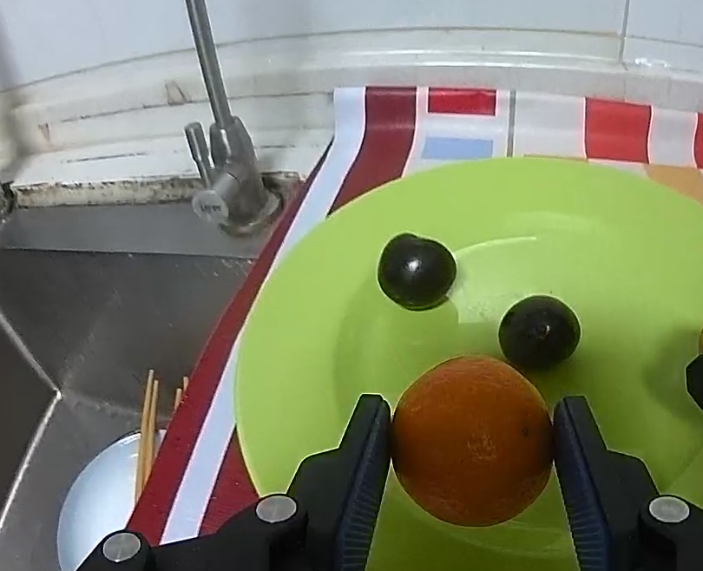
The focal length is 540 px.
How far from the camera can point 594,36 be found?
27.4 cm

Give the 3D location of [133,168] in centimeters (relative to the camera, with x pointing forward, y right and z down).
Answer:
(36.7, -16.5, -8.3)

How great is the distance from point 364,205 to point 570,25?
0.17 meters

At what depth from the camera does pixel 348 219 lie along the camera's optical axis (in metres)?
0.24

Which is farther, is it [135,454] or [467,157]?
[135,454]

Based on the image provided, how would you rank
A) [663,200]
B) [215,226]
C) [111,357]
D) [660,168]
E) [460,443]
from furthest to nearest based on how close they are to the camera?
[111,357], [215,226], [660,168], [663,200], [460,443]

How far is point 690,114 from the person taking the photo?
0.27 m

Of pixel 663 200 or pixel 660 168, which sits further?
pixel 660 168

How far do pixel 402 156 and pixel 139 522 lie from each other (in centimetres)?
23.9

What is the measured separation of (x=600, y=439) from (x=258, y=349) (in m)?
0.13

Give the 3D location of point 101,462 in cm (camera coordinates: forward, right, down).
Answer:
(34.8, -19.0, 12.7)

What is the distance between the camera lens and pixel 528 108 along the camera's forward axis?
29.7 cm

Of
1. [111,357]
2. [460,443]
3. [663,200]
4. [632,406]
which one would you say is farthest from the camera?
[111,357]

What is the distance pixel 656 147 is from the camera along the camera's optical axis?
0.901 feet

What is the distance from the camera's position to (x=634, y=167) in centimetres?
27.0

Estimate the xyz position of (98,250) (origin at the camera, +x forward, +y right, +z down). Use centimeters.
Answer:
(32.4, -16.9, -2.2)

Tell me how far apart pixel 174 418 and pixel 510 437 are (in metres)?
0.14

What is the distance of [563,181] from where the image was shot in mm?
239

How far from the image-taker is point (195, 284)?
0.31 metres

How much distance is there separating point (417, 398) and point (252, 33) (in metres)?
0.30

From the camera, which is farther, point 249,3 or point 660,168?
point 249,3

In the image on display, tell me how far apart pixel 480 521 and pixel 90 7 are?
425mm

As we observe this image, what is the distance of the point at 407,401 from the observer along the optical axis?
4.63 inches
